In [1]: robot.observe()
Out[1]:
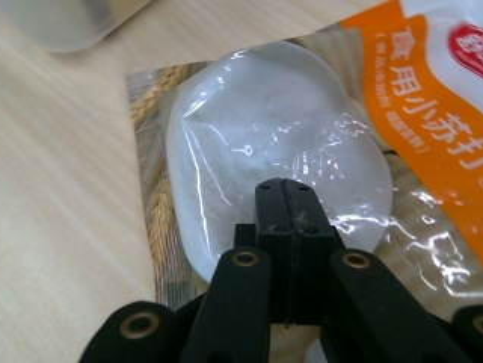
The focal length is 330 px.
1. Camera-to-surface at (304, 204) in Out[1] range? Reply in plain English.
The distance between the lens and the surface at (304, 204) in Out[1] is 9 centimeters.
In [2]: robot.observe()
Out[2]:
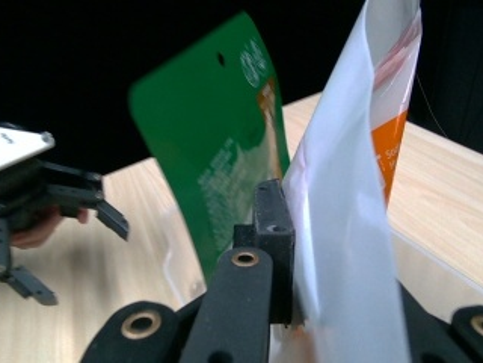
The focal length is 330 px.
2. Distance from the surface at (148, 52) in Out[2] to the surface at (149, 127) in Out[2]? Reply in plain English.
The Euclidean distance from the surface at (149, 127) in Out[2] to the surface at (148, 52) in Out[2] measures 70 centimeters.
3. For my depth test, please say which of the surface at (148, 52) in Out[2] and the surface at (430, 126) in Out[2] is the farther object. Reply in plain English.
Of the surface at (148, 52) in Out[2] and the surface at (430, 126) in Out[2], the more remote from the camera is the surface at (430, 126) in Out[2].
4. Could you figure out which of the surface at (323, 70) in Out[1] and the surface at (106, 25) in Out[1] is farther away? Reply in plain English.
Checking the surface at (323, 70) in Out[1] against the surface at (106, 25) in Out[1], the farther from the camera turns out to be the surface at (106, 25) in Out[1].
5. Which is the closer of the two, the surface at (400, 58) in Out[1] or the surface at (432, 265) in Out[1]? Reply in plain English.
Of the surface at (400, 58) in Out[1] and the surface at (432, 265) in Out[1], the camera is closer to the surface at (432, 265) in Out[1].
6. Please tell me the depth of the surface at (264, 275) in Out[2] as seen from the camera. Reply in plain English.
The scene depth at the surface at (264, 275) in Out[2] is 7 centimeters.
